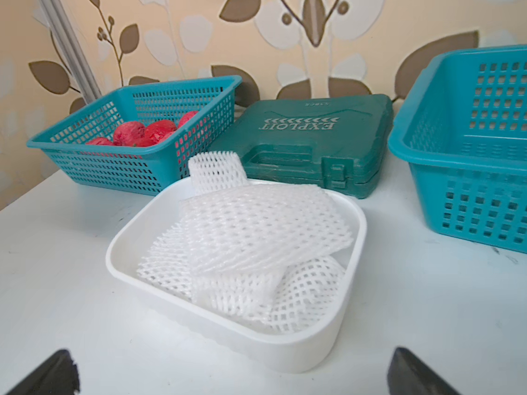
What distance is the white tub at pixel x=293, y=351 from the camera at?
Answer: 22.2 centimetres.
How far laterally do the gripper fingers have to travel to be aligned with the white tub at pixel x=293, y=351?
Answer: Right: 4.7 centimetres.
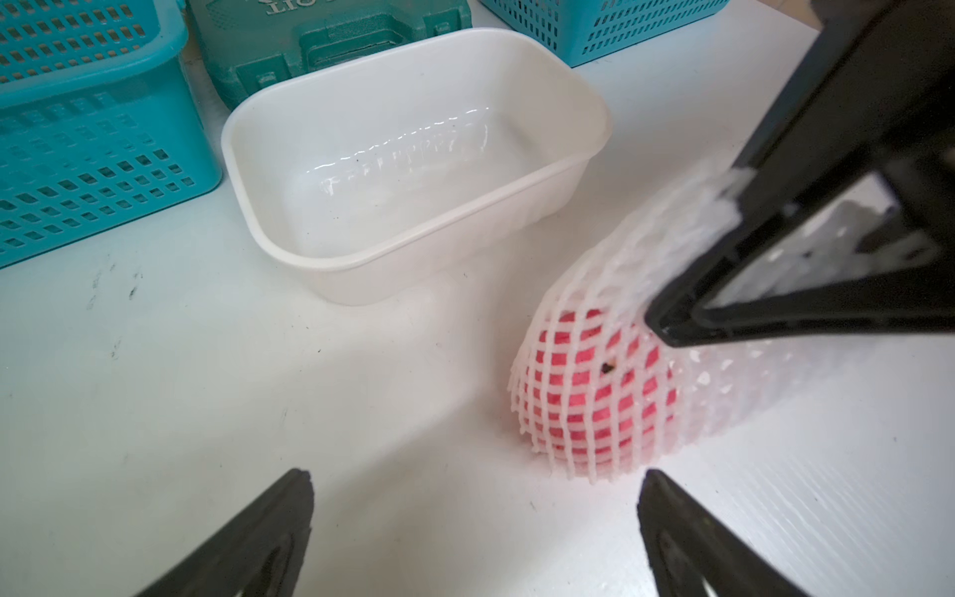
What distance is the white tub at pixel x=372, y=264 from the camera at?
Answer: 18.6 centimetres.
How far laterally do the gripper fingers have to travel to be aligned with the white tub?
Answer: Left: 5.8 centimetres.
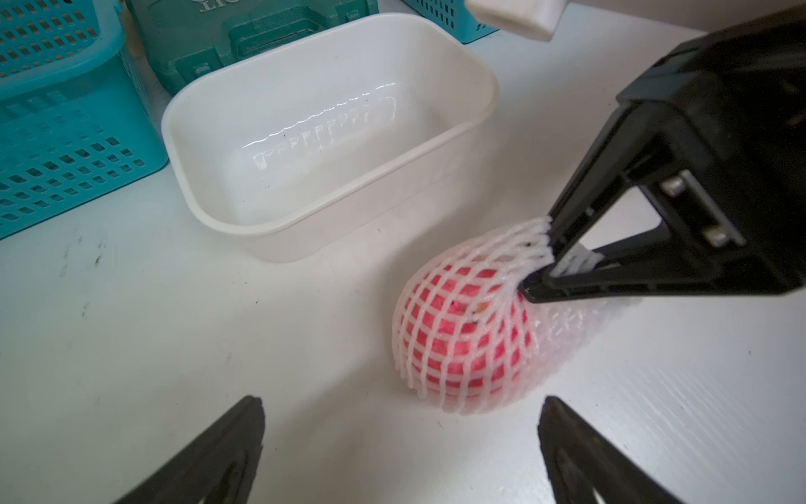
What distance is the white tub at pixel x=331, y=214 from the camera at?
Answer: 19.3 centimetres.
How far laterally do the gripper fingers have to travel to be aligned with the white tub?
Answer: Left: 4.9 centimetres.
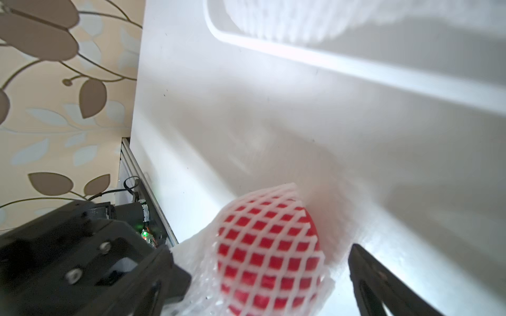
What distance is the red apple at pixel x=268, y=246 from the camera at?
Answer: 11.0 centimetres.
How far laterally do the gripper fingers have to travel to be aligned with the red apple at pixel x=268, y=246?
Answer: Right: 0.7 centimetres.
